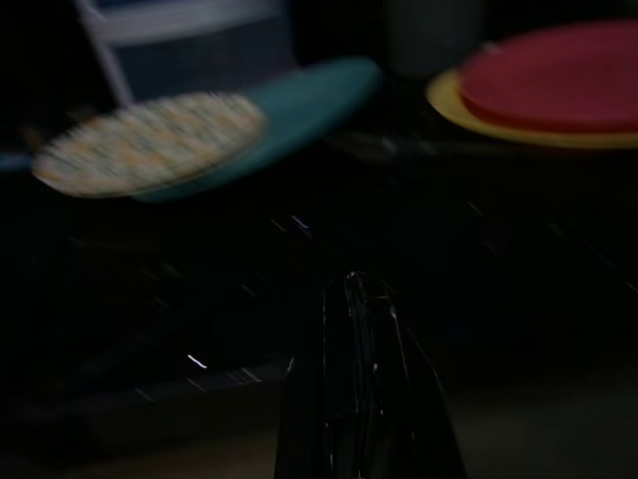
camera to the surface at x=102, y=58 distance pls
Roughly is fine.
It's 45 centimetres away.
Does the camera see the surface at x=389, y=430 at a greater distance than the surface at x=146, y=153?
nope
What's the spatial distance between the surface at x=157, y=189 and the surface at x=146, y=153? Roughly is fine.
About 4 centimetres, straight-line.
